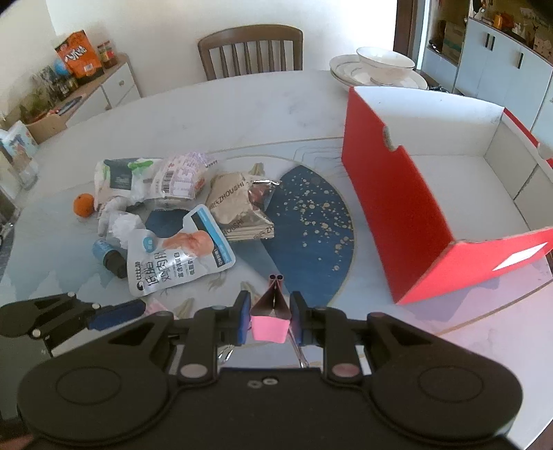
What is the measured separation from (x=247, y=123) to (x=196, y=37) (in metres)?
0.883

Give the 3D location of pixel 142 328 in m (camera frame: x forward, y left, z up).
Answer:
(0.077, 0.045, -0.032)

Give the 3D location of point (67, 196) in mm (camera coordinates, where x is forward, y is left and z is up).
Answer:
(351, 367, 72)

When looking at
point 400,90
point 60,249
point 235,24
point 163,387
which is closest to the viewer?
point 163,387

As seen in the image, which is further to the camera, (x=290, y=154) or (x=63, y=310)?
(x=290, y=154)

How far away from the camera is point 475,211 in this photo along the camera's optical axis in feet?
0.841

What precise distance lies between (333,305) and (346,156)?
0.597ft

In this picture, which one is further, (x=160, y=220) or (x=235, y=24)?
(x=235, y=24)

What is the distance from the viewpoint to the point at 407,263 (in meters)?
0.182

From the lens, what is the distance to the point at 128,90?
0.901m

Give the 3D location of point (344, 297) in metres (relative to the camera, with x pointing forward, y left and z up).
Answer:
(0.222, -0.066, -0.055)

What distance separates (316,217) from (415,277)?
0.131 meters

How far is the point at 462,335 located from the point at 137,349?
0.858ft

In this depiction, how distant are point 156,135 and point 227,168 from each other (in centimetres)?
18.9

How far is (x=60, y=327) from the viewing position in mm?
131

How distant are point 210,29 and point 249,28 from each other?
0.583 ft

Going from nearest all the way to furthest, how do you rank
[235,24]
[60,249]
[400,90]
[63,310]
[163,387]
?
[163,387]
[63,310]
[400,90]
[60,249]
[235,24]

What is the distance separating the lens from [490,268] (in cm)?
17.4

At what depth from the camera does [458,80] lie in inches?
63.02

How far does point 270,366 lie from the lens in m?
0.199

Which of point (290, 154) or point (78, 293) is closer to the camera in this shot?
point (78, 293)

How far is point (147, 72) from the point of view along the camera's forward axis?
947 millimetres

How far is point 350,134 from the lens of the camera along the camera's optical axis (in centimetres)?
26.9
